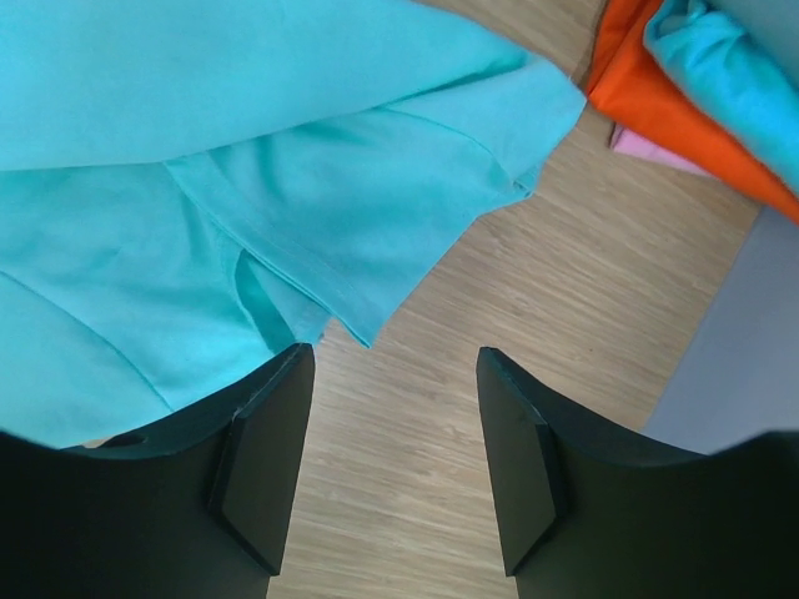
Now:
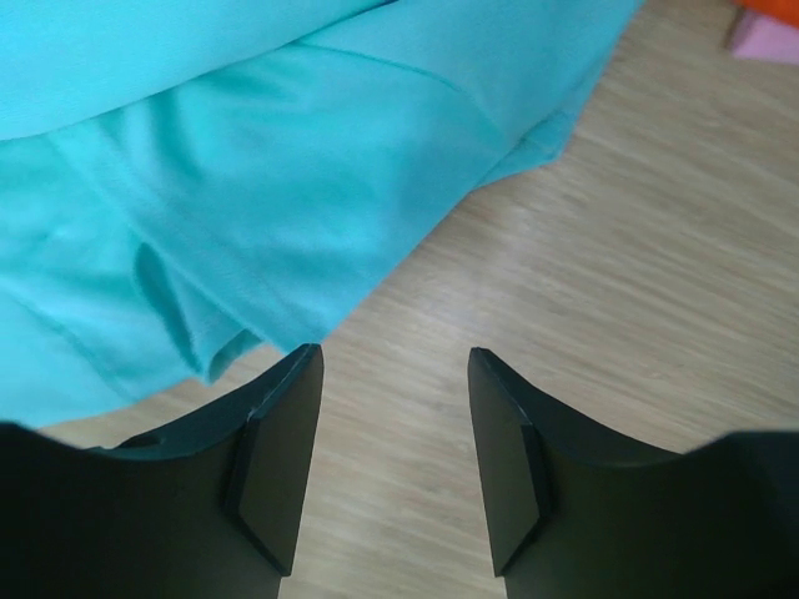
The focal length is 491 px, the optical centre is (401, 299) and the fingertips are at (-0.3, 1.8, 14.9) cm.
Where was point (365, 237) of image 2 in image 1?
[410, 249]
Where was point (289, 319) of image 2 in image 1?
[364, 310]
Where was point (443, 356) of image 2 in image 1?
[439, 352]
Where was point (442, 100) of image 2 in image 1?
[470, 153]
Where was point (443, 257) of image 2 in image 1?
[446, 275]
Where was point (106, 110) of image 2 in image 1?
[227, 143]
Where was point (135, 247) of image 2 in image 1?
[230, 256]
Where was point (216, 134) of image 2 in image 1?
[304, 169]
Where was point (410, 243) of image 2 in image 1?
[438, 255]
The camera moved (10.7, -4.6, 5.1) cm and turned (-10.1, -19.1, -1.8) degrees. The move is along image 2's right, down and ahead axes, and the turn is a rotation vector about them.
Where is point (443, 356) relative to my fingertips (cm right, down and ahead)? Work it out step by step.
Match in image 1: (439, 352)
Lens distortion: small
Without the rotation = (439, 352) rotated by (10.1, 19.1, 1.8) degrees = (614, 269)
Parallax in x = 614 - 443 = 171 px
Pixels from centre = 614 - 401 = 213 px
Depth = (focal length * move right - pixels from centre * move ahead) / parallax = (491 * 10.7 - 213 * 5.1) / 171 = (5253.7 - 1086.3) / 171 = 4167.4 / 171 = 24.4 cm
Right of the camera = (x - centre x) * depth / focal length = (443 - 401) * 24.4 / 491 = 2.1 cm
Down from the camera = (y - centre y) * depth / focal length = (356 - 299) * 24.4 / 491 = 2.8 cm
Offset = (right, down, depth) - fingertips = (2.1, 2.8, 24.4) - (-0.3, 1.8, 14.9) = (2.4, 1.0, 9.5) cm
If I closed now, would that point be between the fingertips? no
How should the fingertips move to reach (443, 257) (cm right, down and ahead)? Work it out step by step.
Match in image 1: (446, 275)
Lens distortion: small
Without the rotation = (446, 275) rotated by (10.1, 19.1, 1.8) degrees = (629, 184)
Parallax in x = 629 - 443 = 186 px
Pixels from centre = 629 - 401 = 228 px
Depth = (focal length * move right - pixels from centre * move ahead) / parallax = (491 * 10.7 - 228 * 5.1) / 186 = (5253.7 - 1162.8) / 186 = 4090.9 / 186 = 22.0 cm
Right of the camera = (x - centre x) * depth / focal length = (443 - 401) * 22.0 / 491 = 1.9 cm
Down from the camera = (y - centre y) * depth / focal length = (257 - 299) * 22.0 / 491 = -1.9 cm
Offset = (right, down, depth) - fingertips = (1.9, -1.9, 22.0) - (-0.3, 1.8, 14.9) = (2.2, -3.7, 7.1) cm
If I closed now, would that point be between the fingertips? no
